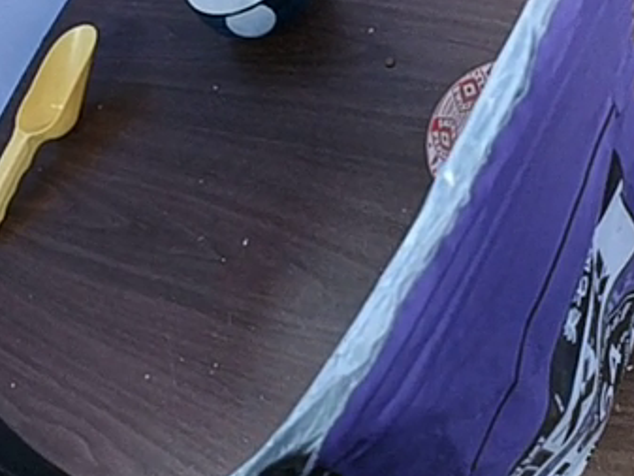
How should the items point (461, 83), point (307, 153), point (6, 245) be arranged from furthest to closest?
1. point (6, 245)
2. point (307, 153)
3. point (461, 83)

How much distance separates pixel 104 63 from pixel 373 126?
308 millimetres

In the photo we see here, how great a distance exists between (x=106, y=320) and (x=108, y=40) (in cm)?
30.6

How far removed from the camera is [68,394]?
1.579 feet

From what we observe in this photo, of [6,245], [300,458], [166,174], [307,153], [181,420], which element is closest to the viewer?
[300,458]

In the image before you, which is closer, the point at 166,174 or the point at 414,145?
the point at 414,145

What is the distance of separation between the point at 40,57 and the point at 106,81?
0.138 meters

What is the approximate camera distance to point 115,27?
2.050 feet

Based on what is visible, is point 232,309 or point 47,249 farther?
point 47,249

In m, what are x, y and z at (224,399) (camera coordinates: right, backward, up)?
(-0.063, -0.436, -0.114)

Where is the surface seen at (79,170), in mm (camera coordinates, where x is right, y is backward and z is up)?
(-220, -564, 60)

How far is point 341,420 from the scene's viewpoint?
0.298ft

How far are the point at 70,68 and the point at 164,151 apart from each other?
0.133 m

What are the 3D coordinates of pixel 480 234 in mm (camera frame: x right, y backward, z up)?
(28, -107, 0)

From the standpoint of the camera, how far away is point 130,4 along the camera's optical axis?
2.062ft

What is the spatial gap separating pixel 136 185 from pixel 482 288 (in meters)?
0.463

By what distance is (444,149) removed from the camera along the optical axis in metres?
0.393

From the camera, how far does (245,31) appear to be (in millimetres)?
500

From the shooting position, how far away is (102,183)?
547mm

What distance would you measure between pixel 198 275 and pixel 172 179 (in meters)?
0.093

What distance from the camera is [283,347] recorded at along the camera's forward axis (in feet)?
1.427

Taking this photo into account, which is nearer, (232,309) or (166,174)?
(232,309)

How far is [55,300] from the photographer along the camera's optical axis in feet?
1.705
